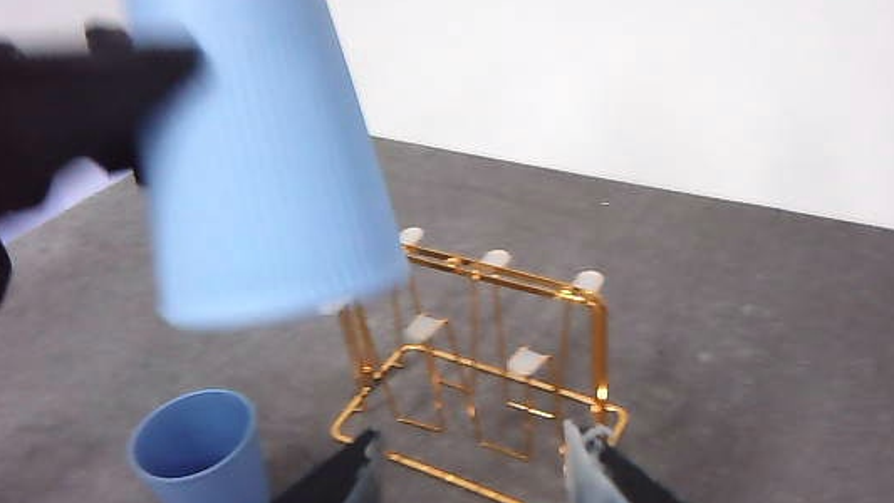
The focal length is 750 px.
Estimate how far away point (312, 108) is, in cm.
26.3
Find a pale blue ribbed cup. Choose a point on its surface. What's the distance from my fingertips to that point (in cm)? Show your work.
Where the fingertips would meet: at (494, 482), depth ~ 12.3 cm
Pale blue ribbed cup: at (270, 212), depth ~ 25.5 cm
Ahead = object depth - fingertip depth = 25.5 - 12.3 = 13.2 cm
Right of the fingertips ~ -7.4 cm
Down from the fingertips ~ -6.0 cm
Distance = sqrt(ahead**2 + right**2 + down**2) = sqrt(13.2**2 + (-7.4)**2 + (-6.0)**2) = 16.3 cm
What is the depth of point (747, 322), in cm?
71.3
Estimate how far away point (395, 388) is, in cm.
68.5
